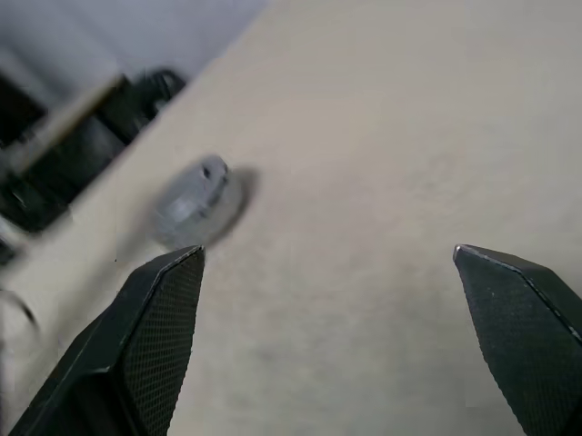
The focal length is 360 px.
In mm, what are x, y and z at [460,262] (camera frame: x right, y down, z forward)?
(48, 12, 99)

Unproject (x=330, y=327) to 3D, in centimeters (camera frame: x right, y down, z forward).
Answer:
(2.3, 5.5, 18.3)

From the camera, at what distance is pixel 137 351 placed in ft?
0.199

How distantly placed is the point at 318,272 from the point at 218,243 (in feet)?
0.317

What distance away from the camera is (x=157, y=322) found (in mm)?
68

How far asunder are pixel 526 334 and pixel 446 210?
5.07 inches

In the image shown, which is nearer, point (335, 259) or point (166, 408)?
point (166, 408)

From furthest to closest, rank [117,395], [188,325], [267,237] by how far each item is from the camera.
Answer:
[267,237] > [188,325] > [117,395]

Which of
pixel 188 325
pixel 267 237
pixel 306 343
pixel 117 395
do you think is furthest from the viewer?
pixel 267 237

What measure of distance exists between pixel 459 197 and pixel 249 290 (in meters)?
0.133

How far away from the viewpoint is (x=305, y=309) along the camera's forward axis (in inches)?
7.75

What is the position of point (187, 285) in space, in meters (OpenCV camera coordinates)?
(-0.024, 0.017, 0.089)

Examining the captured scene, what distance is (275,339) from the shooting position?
19.1 cm

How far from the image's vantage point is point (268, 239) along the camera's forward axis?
250 millimetres

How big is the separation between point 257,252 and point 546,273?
0.189 m

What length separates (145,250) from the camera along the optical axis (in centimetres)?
34.5

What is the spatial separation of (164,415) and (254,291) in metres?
0.152

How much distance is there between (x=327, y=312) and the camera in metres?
0.189

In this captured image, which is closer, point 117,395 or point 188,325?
point 117,395

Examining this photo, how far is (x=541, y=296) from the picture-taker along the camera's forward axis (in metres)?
0.066

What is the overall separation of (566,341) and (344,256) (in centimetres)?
14.7

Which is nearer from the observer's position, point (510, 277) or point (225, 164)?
point (510, 277)

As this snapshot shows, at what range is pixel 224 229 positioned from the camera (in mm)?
288
